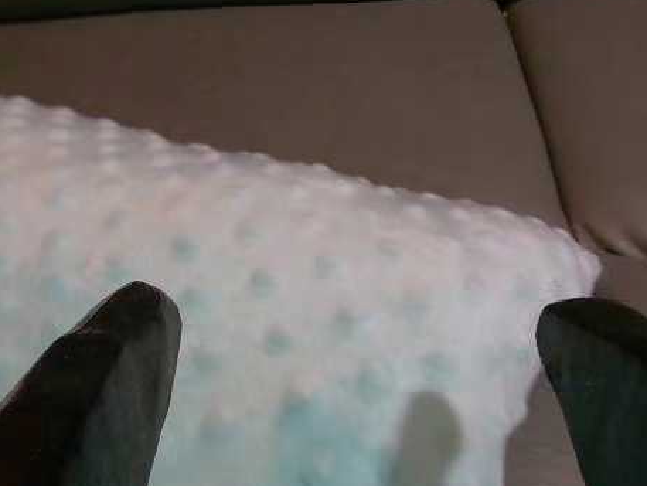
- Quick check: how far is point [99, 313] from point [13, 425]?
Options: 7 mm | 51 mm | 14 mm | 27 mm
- 27 mm
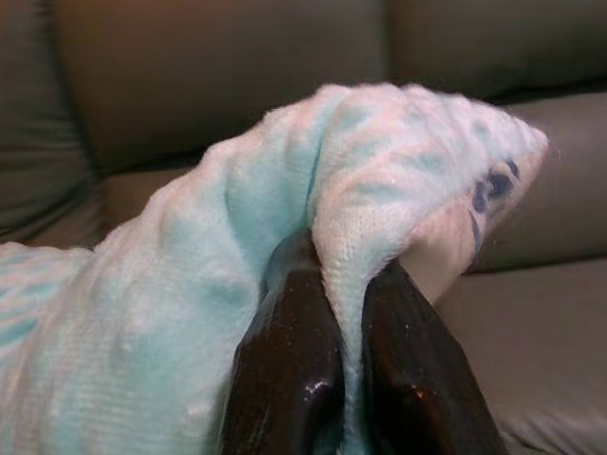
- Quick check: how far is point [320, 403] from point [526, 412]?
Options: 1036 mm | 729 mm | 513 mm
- 513 mm
